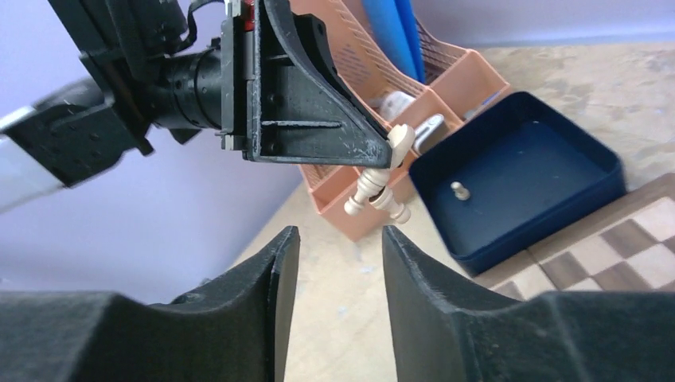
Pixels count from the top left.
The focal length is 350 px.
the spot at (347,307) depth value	49.0cm.
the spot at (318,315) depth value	51.6cm.
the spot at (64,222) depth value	61.4cm.
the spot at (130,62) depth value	23.3cm.
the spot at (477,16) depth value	63.6cm.
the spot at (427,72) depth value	65.0cm.
